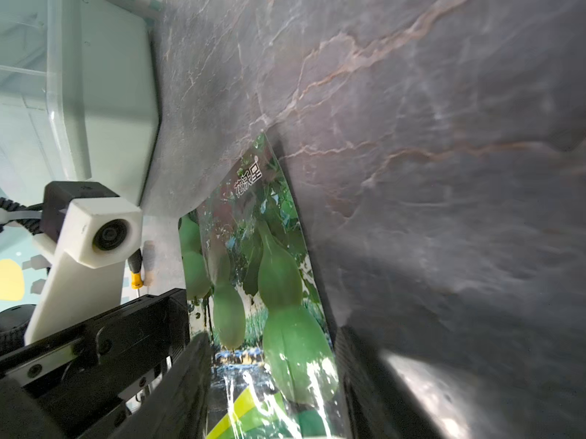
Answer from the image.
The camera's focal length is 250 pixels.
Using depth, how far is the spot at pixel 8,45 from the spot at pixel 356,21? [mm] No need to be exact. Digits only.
396
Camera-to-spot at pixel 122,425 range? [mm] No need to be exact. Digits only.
60
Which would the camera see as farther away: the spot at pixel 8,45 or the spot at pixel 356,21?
spot at pixel 8,45
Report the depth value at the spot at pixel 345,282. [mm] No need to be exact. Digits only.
99
